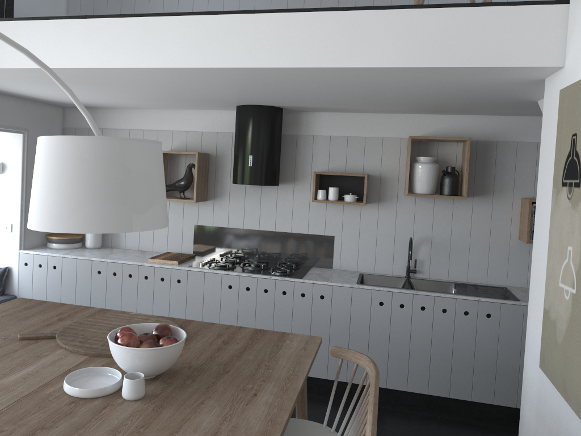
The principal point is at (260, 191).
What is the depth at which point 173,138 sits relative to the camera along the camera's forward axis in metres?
4.86

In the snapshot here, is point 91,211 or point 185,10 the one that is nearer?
point 91,211

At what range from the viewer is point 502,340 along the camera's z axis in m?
3.64

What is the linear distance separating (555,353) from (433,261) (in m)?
2.28

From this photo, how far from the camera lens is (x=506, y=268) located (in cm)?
415

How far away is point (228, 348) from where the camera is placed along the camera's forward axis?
239 cm

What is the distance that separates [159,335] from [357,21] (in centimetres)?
177

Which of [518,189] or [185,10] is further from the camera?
[518,189]

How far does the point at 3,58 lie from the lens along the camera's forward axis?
307cm

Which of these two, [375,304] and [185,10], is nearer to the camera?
[185,10]

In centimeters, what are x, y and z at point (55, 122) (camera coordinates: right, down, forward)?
(-207, -69, 505)

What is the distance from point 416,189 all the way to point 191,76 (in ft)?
6.90

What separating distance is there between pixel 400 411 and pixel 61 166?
3276 mm

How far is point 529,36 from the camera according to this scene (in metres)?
2.34

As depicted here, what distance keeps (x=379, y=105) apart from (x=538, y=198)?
1581 millimetres

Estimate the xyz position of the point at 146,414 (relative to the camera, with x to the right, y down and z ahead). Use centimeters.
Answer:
(-39, 77, 172)

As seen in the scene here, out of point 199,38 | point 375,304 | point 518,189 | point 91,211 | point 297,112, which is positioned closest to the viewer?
point 91,211

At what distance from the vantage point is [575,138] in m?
1.95

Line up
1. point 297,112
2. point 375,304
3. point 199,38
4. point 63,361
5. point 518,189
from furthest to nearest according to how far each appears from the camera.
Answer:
point 297,112 → point 518,189 → point 375,304 → point 199,38 → point 63,361

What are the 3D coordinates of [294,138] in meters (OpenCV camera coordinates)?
(0.30, -0.48, 4.56)

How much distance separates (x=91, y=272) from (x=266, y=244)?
1599 mm

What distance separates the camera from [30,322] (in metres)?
2.63

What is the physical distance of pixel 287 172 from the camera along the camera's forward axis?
4.58 m
